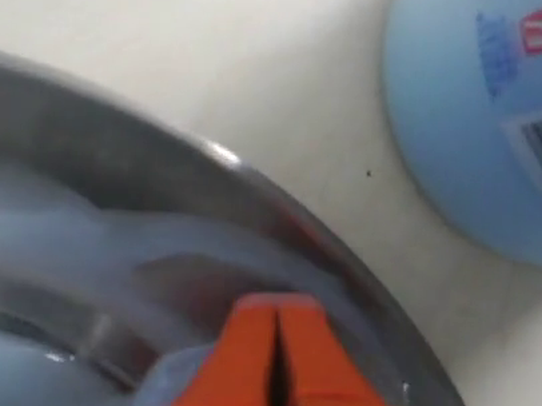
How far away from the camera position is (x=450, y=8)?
11.7 cm

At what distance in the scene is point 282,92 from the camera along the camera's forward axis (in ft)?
0.450

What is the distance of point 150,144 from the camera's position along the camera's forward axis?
0.408ft

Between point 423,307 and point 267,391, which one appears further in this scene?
point 423,307

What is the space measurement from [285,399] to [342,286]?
3.7cm

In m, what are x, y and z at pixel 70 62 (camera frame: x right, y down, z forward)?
(-0.038, -0.027, 0.125)

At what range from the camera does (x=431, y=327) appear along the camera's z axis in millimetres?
145

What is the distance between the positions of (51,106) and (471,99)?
0.075 metres

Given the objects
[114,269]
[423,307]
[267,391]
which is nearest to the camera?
[267,391]

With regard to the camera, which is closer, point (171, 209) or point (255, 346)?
point (255, 346)

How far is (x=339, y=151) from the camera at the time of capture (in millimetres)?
140

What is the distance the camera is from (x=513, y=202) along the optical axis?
0.117 metres

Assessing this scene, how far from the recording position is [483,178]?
119 millimetres

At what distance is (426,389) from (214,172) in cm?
6.1

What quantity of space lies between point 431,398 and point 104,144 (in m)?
0.082

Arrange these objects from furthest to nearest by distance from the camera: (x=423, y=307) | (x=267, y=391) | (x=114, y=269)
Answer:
(x=423, y=307), (x=114, y=269), (x=267, y=391)

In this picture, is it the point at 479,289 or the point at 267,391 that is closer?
the point at 267,391

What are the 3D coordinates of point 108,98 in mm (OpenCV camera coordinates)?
(-31, -20, 126)

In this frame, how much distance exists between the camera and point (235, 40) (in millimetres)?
135

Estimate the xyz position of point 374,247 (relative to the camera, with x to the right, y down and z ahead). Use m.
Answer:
(0.022, 0.010, 0.141)

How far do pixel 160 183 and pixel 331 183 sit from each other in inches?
1.44

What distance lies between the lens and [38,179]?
0.120 metres
